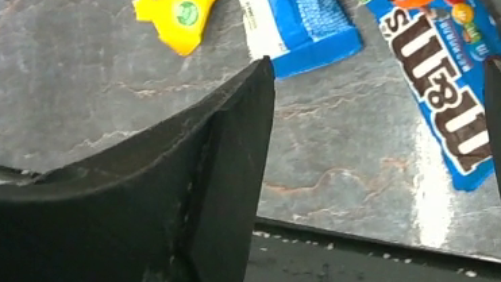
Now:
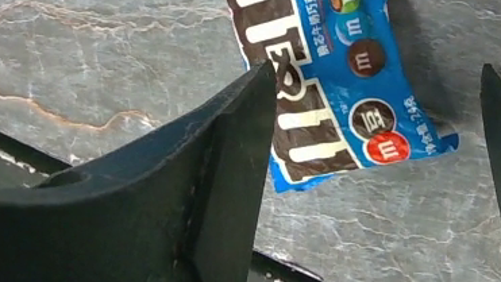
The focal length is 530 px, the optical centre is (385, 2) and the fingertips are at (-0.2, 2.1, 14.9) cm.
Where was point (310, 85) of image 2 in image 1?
[463, 91]
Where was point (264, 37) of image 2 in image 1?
[426, 70]
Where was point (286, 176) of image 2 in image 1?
[460, 169]
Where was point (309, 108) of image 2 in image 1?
[466, 109]
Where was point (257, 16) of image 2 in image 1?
[419, 58]
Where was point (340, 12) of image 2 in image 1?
[471, 43]
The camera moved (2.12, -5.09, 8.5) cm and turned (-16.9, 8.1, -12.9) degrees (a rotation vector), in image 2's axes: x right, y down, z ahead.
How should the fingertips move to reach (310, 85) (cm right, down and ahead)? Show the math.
Same point in image 1: (463, 91)
Lens distortion: small
Corrected for the turn = (463, 91) rotated by (16.9, -8.1, 12.9) degrees = (383, -59)
Shift in y = -59 − 85 = -144 px
Pixels from centre = -59 − 2 = -61 px
Depth = (focal length × move down − pixels from centre × move ahead) / shift = (530 × (-5.09) − (-61) × 8.5) / (-144) = (-2697.7 − (-518.5)) / (-144) = -2179.2 / (-144) = 15.1 cm
Right of the camera = (x − centre x) × depth / focal length = (310 − 385) × 15.1 / 530 = -2.1 cm
Down from the camera = (y − centre y) × depth / focal length = (85 − 2) × 15.1 / 530 = 2.4 cm
Offset = (right, down, depth) − fingertips = (-2.1, 2.4, 15.1) − (-0.2, 2.1, 14.9) = (-1.9, 0.3, 0.2) cm
Would closing now pinch that exact spot? yes
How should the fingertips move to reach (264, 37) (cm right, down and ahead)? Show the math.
Same point in image 1: (426, 70)
Lens distortion: small
Corrected for the turn = (426, 70) rotated by (16.9, -8.1, 12.9) degrees = (353, -87)
Shift in y = -87 − 37 = -124 px
Pixels from centre = -87 − 2 = -89 px
Depth = (focal length × move down − pixels from centre × move ahead) / shift = (530 × (-5.09) − (-89) × 8.5) / (-124) = (-2697.7 − (-756.5)) / (-124) = -1941.2 / (-124) = 15.7 cm
Right of the camera = (x − centre x) × depth / focal length = (264 − 385) × 15.7 / 530 = -3.6 cm
Down from the camera = (y − centre y) × depth / focal length = (37 − 2) × 15.7 / 530 = 1.0 cm
Offset = (right, down, depth) − fingertips = (-3.6, 1.0, 15.7) − (-0.2, 2.1, 14.9) = (-3.4, -1.1, 0.8) cm
Would closing now pinch that exact spot? maybe
